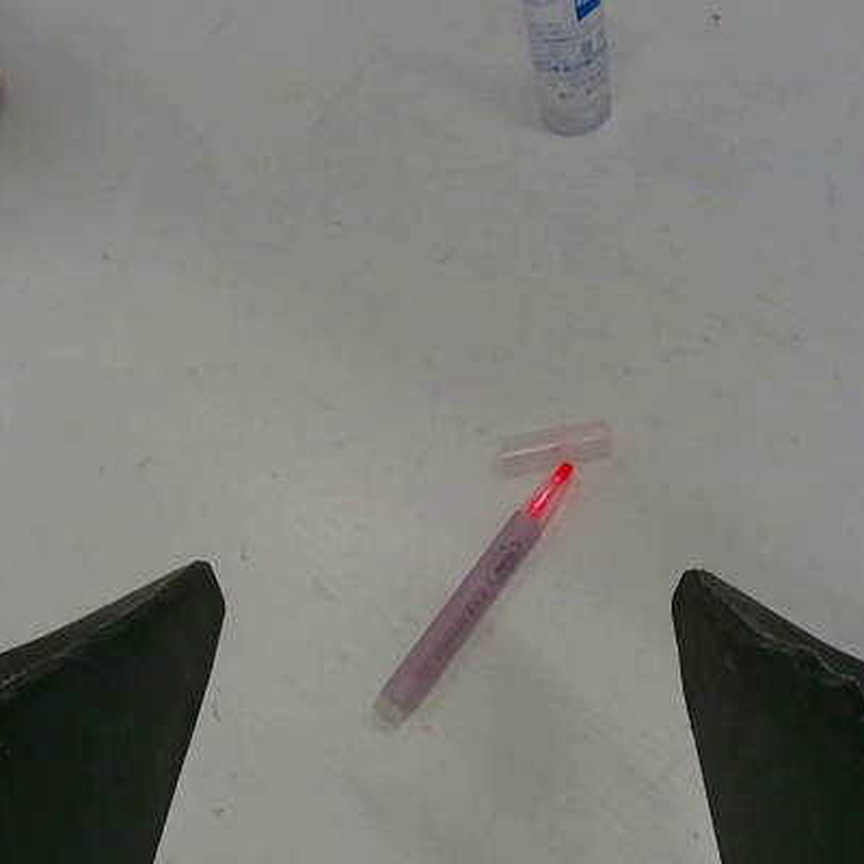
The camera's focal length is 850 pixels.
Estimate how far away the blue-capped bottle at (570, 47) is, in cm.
34.5
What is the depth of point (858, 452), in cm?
28.5
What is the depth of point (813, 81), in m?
0.368
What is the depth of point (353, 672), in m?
0.284
